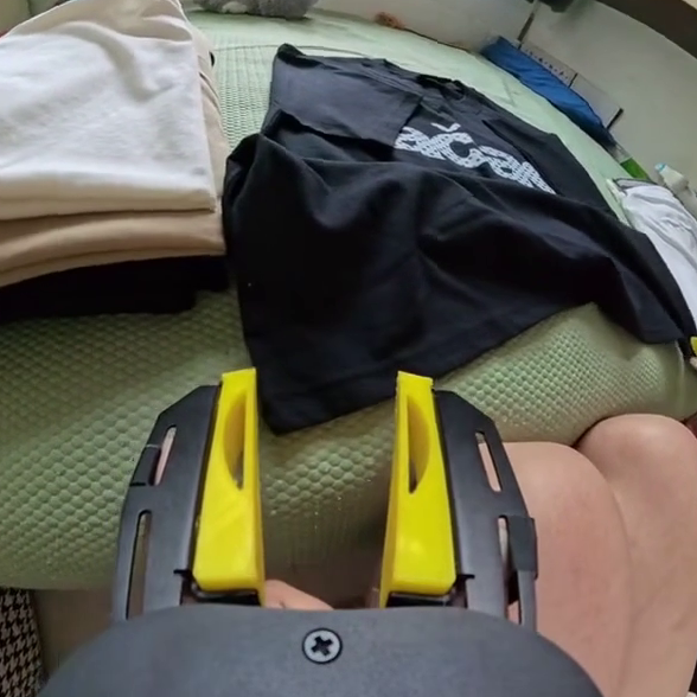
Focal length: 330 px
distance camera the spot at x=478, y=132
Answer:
48.8 centimeters
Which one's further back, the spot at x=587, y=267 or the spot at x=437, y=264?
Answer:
the spot at x=587, y=267
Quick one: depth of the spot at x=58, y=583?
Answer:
14.6 centimeters
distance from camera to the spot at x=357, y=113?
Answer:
39.6 centimeters
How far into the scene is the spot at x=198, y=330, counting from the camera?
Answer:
22.1 centimeters
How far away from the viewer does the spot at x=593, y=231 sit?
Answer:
39.3 centimeters
